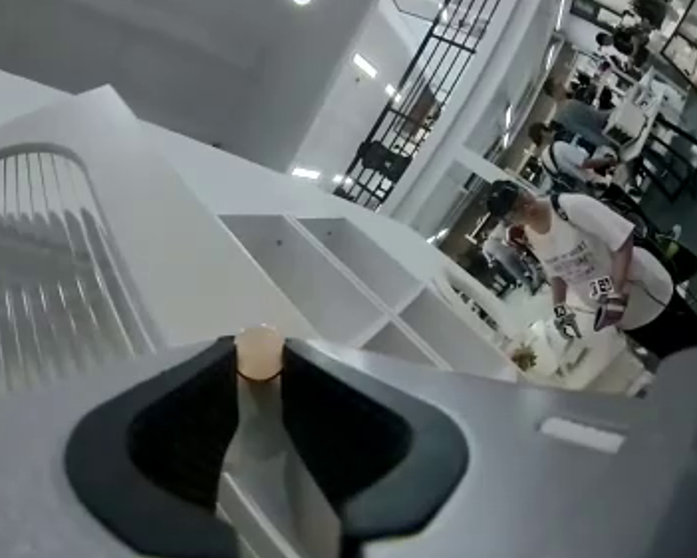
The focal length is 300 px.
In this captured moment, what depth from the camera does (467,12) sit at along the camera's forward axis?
3531 millimetres

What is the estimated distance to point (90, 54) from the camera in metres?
2.142

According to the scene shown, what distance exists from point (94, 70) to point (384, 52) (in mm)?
5144

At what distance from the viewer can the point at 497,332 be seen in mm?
1647

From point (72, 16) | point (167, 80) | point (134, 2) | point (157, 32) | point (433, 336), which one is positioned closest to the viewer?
point (433, 336)

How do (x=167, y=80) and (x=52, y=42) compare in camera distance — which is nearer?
(x=52, y=42)

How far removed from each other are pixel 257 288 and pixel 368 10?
6.545m

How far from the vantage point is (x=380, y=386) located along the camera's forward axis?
8.6cm

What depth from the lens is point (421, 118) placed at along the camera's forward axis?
14.335ft

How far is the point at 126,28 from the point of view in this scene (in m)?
2.247

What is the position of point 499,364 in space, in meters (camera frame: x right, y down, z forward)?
(0.391, 0.228, 0.803)

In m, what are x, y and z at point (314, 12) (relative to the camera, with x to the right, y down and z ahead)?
(-0.298, -4.559, 3.927)

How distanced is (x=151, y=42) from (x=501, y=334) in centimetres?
494.7

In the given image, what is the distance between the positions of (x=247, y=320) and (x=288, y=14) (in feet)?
18.643

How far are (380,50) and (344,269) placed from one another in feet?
19.483

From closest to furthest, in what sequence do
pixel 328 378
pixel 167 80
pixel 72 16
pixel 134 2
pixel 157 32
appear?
1. pixel 328 378
2. pixel 72 16
3. pixel 134 2
4. pixel 157 32
5. pixel 167 80

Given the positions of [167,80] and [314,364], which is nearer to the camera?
[314,364]

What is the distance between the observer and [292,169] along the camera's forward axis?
5.794 metres

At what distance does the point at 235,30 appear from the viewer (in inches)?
131.62

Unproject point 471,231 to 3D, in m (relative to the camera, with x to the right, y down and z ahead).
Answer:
(2.732, -0.948, 6.711)

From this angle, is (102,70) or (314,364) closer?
(314,364)

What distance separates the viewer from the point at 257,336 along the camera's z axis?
0.372 ft

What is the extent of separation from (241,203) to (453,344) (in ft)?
3.080
